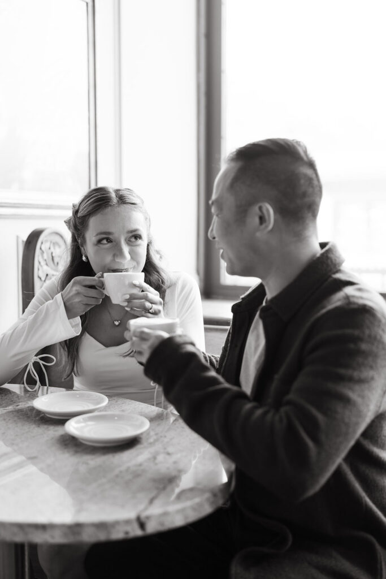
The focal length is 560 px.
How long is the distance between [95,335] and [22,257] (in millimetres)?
634

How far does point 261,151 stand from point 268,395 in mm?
509

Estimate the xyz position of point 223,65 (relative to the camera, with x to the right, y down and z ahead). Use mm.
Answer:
(199, -1455, 3670)

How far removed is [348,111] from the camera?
3.29 m

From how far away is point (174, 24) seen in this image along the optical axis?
3443 millimetres

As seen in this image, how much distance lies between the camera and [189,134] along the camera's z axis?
3.64 metres

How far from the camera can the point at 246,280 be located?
365 cm

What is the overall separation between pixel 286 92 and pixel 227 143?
495 mm

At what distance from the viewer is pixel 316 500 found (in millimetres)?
1093

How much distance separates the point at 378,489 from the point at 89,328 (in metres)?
1.15

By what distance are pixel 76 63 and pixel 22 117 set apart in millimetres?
502

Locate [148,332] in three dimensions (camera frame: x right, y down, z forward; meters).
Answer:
(-0.09, 0.09, 1.17)

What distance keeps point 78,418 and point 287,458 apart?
0.59 meters

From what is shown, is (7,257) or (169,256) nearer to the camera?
(7,257)

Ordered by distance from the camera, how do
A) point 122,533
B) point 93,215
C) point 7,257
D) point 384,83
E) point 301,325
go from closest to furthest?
point 122,533 < point 301,325 < point 93,215 < point 7,257 < point 384,83

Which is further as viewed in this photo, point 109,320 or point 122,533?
point 109,320

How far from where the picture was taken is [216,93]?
370 cm

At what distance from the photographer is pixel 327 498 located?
109 centimetres

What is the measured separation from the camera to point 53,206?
105 inches

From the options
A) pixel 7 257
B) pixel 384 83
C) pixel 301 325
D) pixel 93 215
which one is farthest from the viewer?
pixel 384 83

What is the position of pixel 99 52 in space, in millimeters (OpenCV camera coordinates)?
(-479, -1218, 2896)

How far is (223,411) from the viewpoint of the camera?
1.02 metres

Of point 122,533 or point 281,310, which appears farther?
point 281,310
